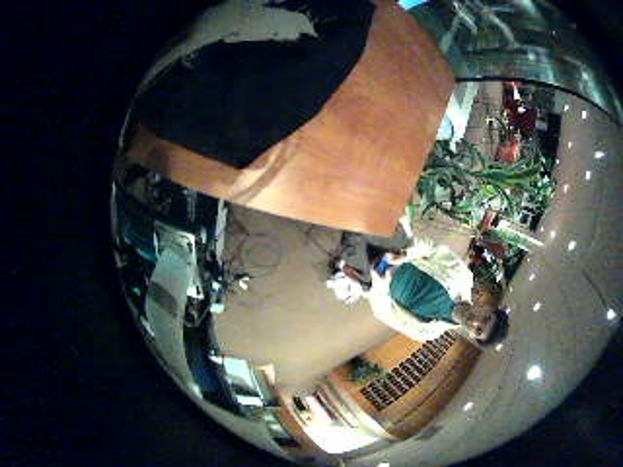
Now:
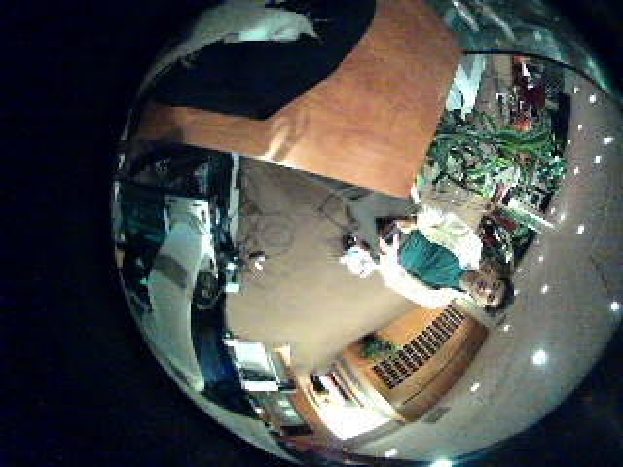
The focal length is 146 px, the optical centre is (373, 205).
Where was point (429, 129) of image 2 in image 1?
[415, 170]
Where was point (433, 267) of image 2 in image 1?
[423, 300]
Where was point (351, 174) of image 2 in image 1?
[334, 219]
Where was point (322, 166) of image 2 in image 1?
[305, 212]
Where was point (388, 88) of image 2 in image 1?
[374, 130]
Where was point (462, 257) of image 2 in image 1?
[452, 289]
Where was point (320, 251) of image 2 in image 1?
[306, 275]
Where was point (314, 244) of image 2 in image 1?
[300, 267]
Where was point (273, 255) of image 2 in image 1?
[258, 276]
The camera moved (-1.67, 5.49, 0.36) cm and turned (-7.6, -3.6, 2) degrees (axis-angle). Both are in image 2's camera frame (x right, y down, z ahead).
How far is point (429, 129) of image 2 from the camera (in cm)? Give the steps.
Match in image 1: (415, 170)
Lens distortion: too large to triangulate
Depth by eye ≈ 36.5 cm
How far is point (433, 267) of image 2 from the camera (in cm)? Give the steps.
Match in image 1: (423, 300)
Lens distortion: too large to triangulate
Depth by eye ≈ 71.8 cm
